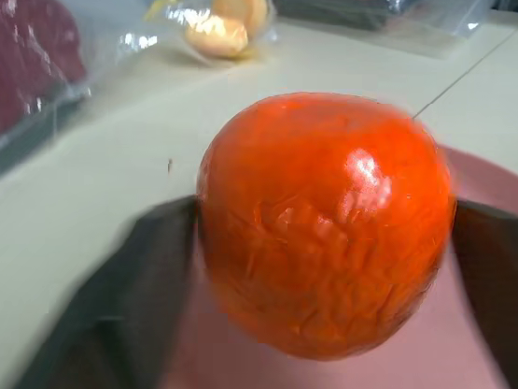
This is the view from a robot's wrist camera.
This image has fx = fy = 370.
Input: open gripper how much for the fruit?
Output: 6.0 cm
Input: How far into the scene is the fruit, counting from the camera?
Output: 7.4 cm
